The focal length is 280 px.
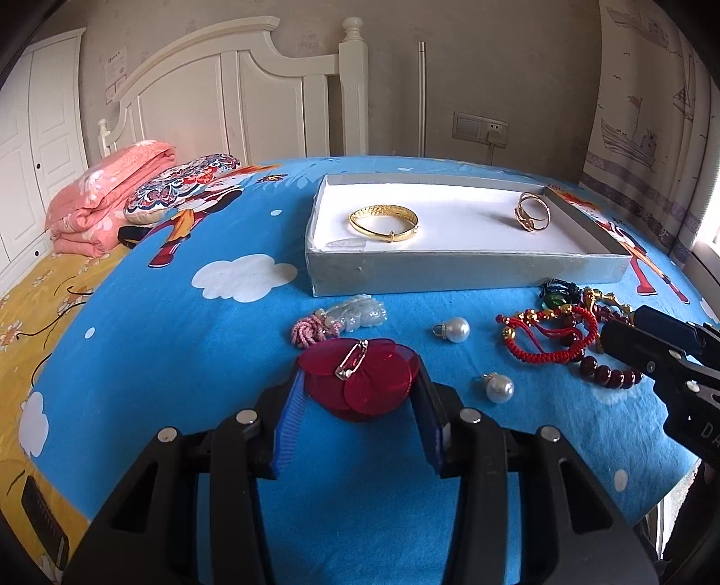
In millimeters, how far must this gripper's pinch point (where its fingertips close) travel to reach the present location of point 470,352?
61

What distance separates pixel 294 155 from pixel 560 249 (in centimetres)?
85.0

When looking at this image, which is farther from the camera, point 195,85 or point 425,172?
point 195,85

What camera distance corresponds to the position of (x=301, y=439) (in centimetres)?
10.7

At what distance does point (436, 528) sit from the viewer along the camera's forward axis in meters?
0.075

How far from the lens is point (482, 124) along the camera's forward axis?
2.204 feet

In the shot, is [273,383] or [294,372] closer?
[294,372]

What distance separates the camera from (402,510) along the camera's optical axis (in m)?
0.082

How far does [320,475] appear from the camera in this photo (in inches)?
3.72

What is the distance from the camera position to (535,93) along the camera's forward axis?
0.547 meters

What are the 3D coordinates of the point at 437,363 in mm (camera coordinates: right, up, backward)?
(40, -35, -136)

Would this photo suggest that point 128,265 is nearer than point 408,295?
No

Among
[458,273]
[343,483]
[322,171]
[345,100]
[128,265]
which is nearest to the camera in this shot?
[343,483]

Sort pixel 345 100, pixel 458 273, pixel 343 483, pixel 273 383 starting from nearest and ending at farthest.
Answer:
pixel 343 483 → pixel 273 383 → pixel 458 273 → pixel 345 100

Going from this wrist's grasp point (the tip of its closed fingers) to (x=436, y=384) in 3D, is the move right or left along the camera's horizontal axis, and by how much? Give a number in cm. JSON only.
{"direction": "right", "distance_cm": 2.9}

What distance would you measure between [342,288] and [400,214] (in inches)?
4.80

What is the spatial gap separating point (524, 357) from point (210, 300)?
20.3 centimetres

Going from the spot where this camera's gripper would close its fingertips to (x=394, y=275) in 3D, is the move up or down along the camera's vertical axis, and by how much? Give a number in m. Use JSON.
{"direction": "up", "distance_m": 0.048}

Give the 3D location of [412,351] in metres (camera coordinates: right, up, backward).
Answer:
(0.023, -0.024, -0.115)

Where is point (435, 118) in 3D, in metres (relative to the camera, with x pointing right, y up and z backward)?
(0.234, 0.543, -0.700)

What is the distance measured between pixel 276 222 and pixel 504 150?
2.599 ft

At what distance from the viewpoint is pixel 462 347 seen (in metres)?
0.143

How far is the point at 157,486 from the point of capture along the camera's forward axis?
4.2 centimetres

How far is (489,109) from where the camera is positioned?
63.3cm

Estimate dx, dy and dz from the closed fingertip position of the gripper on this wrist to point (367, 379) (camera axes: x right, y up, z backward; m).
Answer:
(0.003, 0.003, 0.027)

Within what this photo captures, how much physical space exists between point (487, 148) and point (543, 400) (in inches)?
33.46

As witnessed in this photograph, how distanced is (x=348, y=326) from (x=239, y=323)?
7.0 cm
